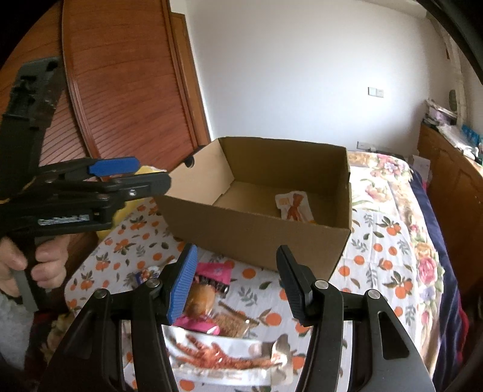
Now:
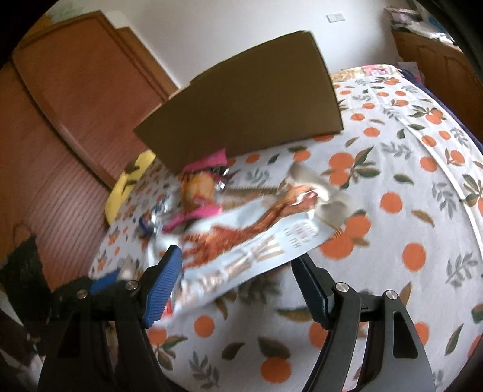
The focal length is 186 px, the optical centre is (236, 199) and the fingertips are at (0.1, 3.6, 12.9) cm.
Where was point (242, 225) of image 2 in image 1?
[230, 354]
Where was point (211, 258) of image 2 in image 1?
[204, 367]
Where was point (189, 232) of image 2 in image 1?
[195, 337]
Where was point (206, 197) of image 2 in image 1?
[209, 312]
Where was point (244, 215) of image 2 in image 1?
[234, 347]
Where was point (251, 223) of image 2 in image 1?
[235, 357]
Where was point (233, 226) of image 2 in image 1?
[224, 351]
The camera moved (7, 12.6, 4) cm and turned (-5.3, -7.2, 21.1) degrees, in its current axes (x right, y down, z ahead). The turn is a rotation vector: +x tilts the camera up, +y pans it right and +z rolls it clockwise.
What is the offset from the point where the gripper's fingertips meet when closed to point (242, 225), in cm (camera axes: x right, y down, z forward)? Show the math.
Match in image 1: (230, 354)
Lens distortion: too large to triangulate
Depth by eye ≈ 13.1 cm
Right of the camera = (x − centre x) × depth / focal length = (242 − 236) × 13.1 / 186 = 0.4 cm
Down from the camera = (y − centre y) × depth / focal length = (225 − 199) × 13.1 / 186 = 1.8 cm
From the fingertips = (right, down, depth) − fingertips = (0.4, 1.8, 13.1) − (0.1, 3.6, 12.9) = (0.3, -1.8, 0.2) cm
Between the fingers? maybe
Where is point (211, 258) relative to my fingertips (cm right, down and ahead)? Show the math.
Match in image 1: (204, 367)
Lens distortion: too large to triangulate
Depth by eye ≈ 12.4 cm
Right of the camera ≈ -1.8 cm
Down from the camera ≈ 4.1 cm
From the fingertips = (right, down, depth) − fingertips = (-1.8, 4.1, 12.4) − (0.1, 3.6, 12.9) = (-1.9, 0.5, -0.5) cm
Between the fingers? yes
